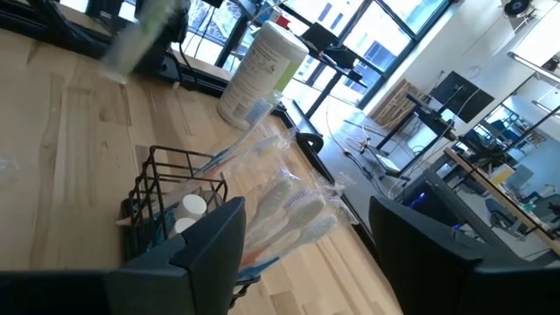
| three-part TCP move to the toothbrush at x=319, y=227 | Right: 2cm, down: 7cm, forward: 9cm |
